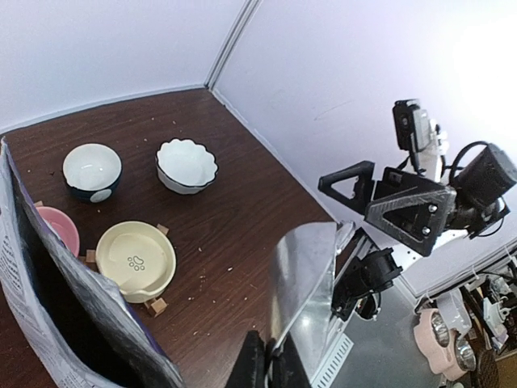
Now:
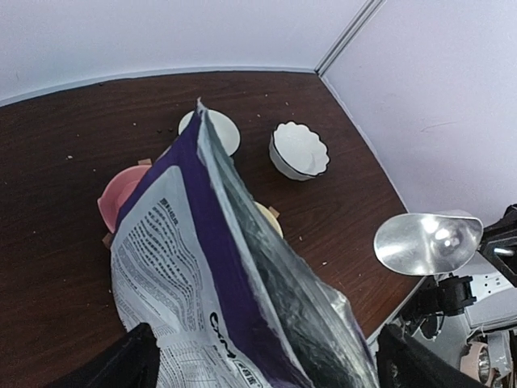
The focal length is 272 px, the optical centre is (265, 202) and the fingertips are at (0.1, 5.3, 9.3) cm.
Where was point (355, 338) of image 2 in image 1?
[136, 322]
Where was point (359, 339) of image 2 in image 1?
[140, 324]
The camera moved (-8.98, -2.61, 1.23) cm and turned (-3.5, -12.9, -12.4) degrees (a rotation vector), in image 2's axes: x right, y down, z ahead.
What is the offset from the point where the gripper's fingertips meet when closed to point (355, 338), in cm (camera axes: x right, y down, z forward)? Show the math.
In image 1: (136, 322)
Lens distortion: too large to triangulate
Estimated depth: about 11.2 cm
Right of the camera: about 4.2 cm
Down from the camera: about 6.4 cm
Offset = (right, down, depth) - fingertips = (4.2, 6.4, 11.2) - (0.1, 5.3, 9.3) = (4.1, 1.1, 1.9) cm
Between the fingers? maybe
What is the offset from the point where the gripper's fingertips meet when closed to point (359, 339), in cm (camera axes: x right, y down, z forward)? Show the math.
In image 1: (140, 324)
Lens distortion: too large to triangulate
Estimated depth: about 11.2 cm
Right of the camera: about 4.4 cm
Down from the camera: about 6.5 cm
Offset = (right, down, depth) - fingertips = (4.4, 6.5, 11.2) - (0.1, 5.3, 9.3) = (4.3, 1.2, 1.9) cm
Between the fingers? no
